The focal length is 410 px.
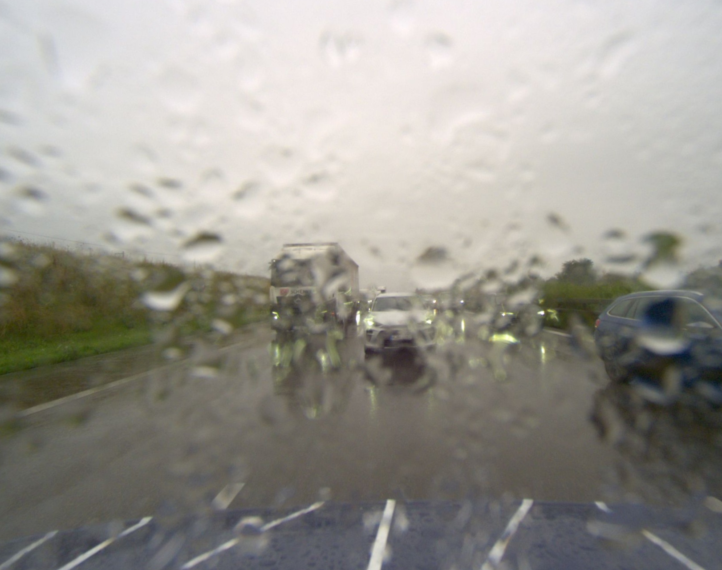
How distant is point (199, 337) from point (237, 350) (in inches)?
265

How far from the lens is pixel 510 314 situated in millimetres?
14904

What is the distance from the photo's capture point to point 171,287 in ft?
91.7

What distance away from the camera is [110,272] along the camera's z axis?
2419cm

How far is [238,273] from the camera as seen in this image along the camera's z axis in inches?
1846

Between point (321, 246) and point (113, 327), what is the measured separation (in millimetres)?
9634

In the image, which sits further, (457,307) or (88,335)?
(457,307)

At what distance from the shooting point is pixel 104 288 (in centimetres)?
2102

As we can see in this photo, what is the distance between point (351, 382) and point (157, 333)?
15423mm

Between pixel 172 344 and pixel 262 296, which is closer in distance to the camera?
pixel 172 344

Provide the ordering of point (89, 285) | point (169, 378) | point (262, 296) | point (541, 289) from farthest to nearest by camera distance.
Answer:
point (262, 296) > point (89, 285) > point (541, 289) > point (169, 378)

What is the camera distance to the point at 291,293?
16437mm

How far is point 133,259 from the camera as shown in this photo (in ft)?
92.5

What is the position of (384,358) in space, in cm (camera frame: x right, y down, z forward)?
(61, 179, 980)

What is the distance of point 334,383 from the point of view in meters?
7.67

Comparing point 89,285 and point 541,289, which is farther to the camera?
point 89,285

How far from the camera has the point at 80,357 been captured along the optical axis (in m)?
12.1

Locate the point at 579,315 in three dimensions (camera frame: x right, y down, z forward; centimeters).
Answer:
(844, 117, 1494)

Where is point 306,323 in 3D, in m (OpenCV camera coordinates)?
(-2.12, 1.54, 16.37)

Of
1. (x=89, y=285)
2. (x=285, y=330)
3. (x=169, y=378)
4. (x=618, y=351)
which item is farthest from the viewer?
(x=89, y=285)

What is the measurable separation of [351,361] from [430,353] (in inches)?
86.4

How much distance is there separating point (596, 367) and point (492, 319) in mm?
9283

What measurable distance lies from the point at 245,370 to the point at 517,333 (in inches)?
388
